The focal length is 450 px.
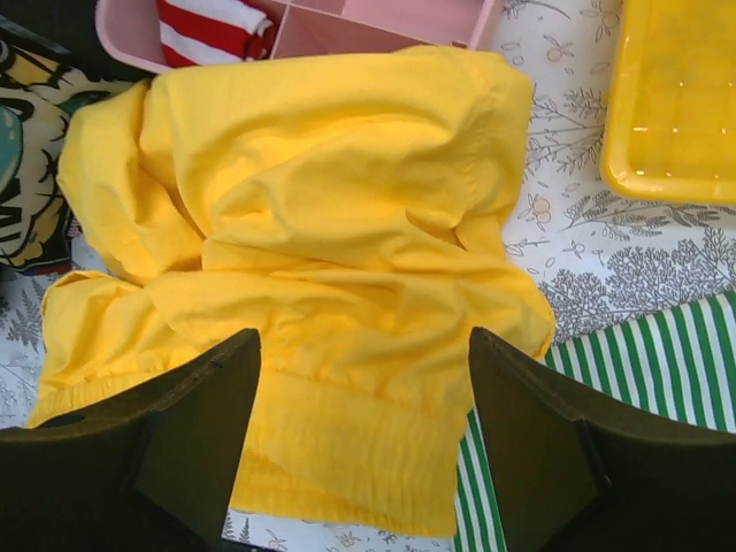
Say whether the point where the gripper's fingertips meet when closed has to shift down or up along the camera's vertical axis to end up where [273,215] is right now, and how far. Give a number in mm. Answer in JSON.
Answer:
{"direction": "up", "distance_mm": 52}

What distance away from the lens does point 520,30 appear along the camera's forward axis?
0.294 meters

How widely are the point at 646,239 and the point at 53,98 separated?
1.281 feet

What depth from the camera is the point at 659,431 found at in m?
0.066

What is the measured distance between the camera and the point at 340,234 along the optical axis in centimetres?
21.1

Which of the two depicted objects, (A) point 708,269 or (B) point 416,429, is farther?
(A) point 708,269

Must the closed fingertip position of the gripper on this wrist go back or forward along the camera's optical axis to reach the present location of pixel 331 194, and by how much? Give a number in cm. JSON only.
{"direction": "forward", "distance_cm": 6.1}

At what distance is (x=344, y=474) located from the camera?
0.223 metres

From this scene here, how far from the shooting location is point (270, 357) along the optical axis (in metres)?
0.247

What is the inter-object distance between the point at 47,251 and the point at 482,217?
0.357m

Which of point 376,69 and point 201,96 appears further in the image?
point 201,96

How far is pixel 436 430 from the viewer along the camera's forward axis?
22.3 cm

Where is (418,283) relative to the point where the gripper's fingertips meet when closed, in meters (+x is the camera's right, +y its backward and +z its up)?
(0.026, -0.075, 0.018)

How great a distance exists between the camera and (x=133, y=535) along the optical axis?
73mm

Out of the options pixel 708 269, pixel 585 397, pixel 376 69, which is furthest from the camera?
pixel 708 269

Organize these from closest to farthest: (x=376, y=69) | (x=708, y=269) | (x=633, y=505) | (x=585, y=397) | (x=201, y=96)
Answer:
1. (x=633, y=505)
2. (x=585, y=397)
3. (x=376, y=69)
4. (x=201, y=96)
5. (x=708, y=269)

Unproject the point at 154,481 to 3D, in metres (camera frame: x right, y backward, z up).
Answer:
(-0.037, -0.077, -0.035)

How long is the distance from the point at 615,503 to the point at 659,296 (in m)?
0.264

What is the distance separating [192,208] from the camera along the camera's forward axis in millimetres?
275

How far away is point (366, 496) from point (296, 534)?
6.97 inches

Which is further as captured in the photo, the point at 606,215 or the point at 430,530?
the point at 606,215

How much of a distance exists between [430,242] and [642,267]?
0.510 feet

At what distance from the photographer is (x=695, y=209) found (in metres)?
0.273

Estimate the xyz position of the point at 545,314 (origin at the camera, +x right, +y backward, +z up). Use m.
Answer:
(0.096, -0.243, -0.018)

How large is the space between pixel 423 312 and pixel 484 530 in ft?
0.586

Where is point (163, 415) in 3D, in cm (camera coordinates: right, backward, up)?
(-3.7, -8.1, -2.4)

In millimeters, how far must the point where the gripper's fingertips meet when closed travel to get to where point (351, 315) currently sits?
99
